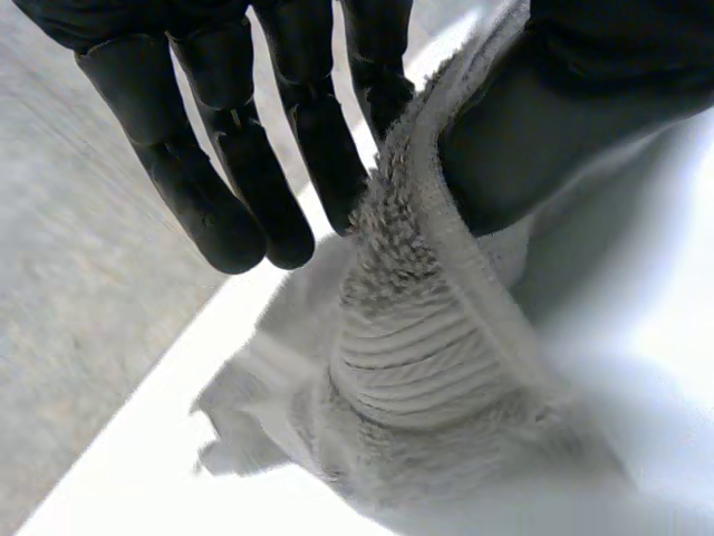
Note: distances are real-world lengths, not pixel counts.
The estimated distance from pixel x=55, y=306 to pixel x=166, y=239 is 166mm.
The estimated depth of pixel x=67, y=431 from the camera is 577mm.
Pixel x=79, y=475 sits 535mm from the camera.
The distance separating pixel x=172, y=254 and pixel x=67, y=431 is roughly 273mm.
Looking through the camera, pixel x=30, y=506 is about 555mm away.
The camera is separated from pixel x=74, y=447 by 580mm.
